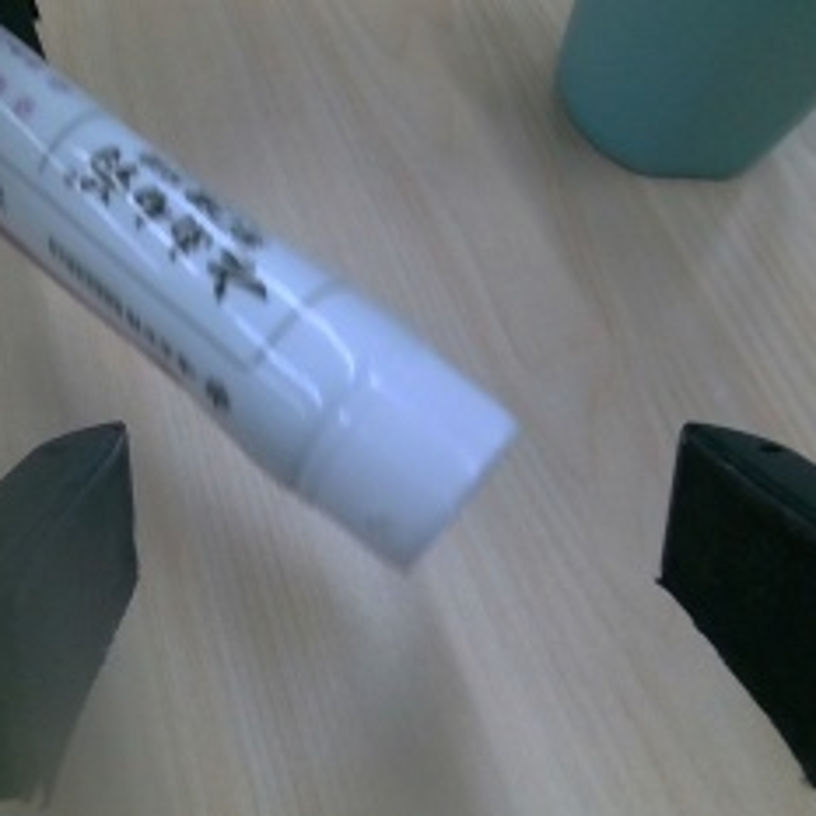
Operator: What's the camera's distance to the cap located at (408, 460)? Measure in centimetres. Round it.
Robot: around 10 centimetres
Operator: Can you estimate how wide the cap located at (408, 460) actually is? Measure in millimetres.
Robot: around 20 millimetres
